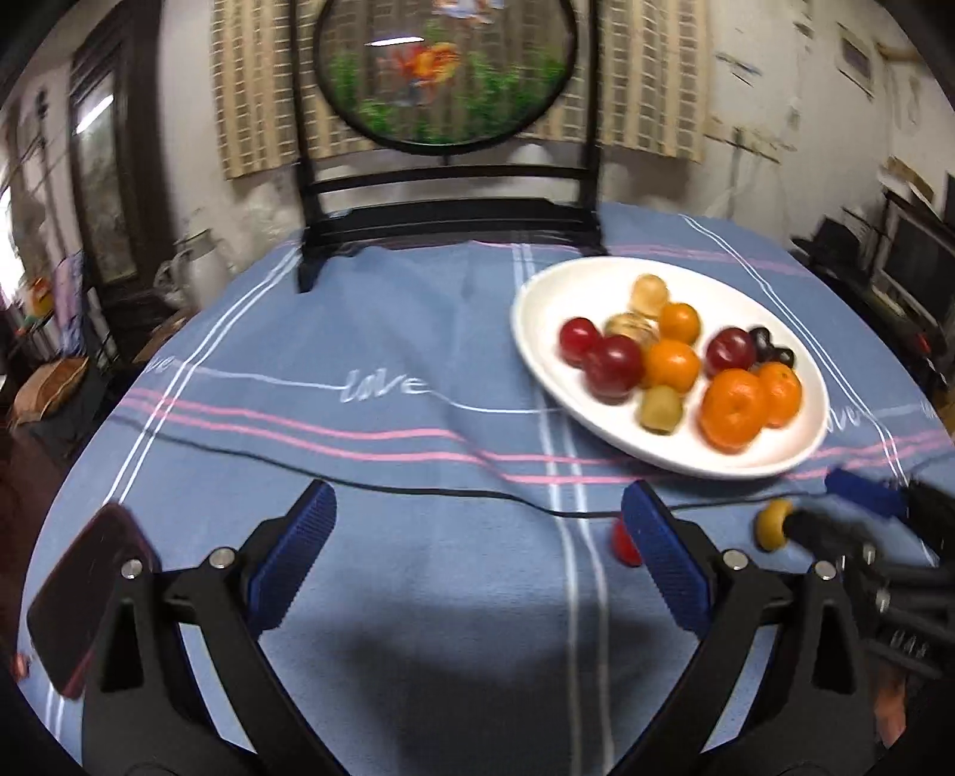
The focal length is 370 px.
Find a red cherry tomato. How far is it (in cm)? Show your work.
Position in the image: (578, 335)
Endpoints: (562, 357), (590, 321)
Span in pixels = √((590 − 562)² + (357 − 321)²) = 46 px
Actual span ≈ 3.0 cm
Distance from the camera = focal length × actual span / span in pixels = 370 × 3.0 / 46 = 24.1 cm
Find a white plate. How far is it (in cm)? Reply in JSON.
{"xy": [591, 289], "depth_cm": 30.7}
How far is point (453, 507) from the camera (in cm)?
17.1
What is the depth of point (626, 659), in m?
0.112
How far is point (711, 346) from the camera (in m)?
0.222
